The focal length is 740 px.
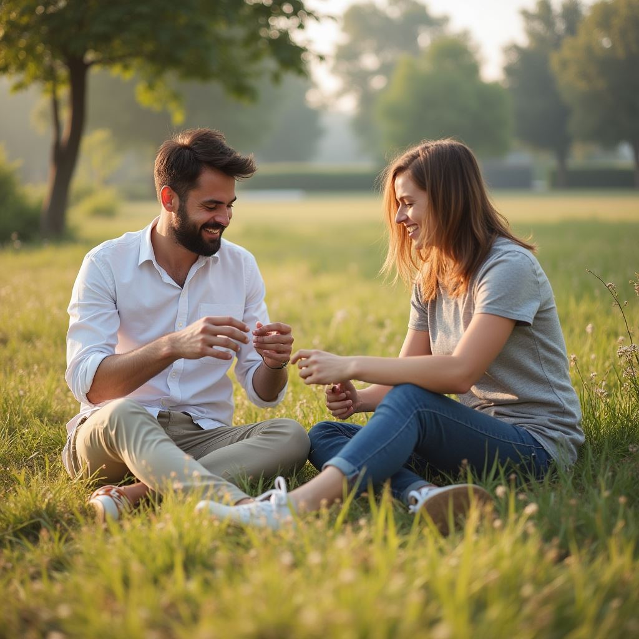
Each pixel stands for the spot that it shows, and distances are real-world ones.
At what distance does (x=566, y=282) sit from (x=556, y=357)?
5823 mm

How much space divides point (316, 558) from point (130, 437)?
1.39 meters

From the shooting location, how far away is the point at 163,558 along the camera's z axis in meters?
2.45

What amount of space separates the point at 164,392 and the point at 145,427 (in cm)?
60

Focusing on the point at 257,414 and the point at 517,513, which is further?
the point at 257,414

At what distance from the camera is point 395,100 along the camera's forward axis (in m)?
62.6

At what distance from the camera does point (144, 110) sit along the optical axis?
5525 centimetres

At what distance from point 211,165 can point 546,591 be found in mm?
2662

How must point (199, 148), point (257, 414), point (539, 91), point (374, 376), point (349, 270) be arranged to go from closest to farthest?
1. point (374, 376)
2. point (199, 148)
3. point (257, 414)
4. point (349, 270)
5. point (539, 91)

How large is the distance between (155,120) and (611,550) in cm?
5736

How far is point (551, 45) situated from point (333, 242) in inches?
2185

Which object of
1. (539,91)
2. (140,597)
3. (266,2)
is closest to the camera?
(140,597)

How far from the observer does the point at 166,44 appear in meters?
13.5

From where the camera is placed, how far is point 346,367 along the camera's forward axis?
10.6ft

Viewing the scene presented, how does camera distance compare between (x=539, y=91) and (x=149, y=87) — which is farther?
(x=539, y=91)

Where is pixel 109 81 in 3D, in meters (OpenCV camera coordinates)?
(-15.57, -17.66, 54.62)

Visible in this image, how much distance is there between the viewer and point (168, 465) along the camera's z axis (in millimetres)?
3086

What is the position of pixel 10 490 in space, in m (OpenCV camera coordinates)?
(-1.48, 0.82, 3.53)

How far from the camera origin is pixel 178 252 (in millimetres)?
3977

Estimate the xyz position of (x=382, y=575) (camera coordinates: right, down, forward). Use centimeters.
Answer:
(18, 74, 212)

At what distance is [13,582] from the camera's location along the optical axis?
246cm

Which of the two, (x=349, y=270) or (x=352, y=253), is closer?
(x=349, y=270)

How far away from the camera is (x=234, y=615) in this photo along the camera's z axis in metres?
1.97
